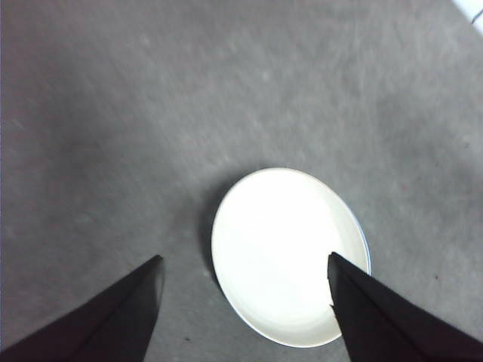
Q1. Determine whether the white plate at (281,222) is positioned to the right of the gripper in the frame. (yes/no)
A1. yes

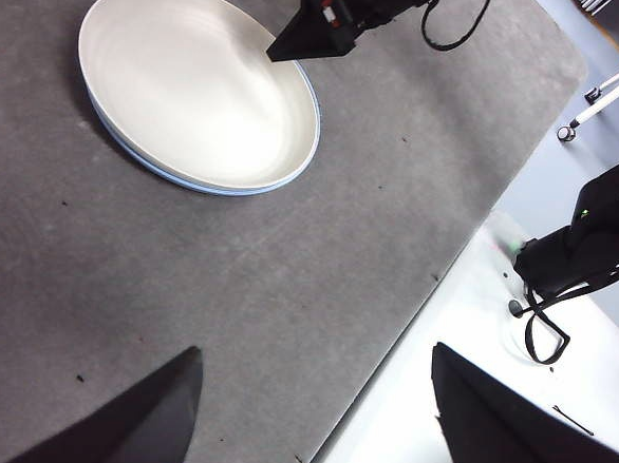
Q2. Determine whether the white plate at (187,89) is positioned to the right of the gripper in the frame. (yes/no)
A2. no

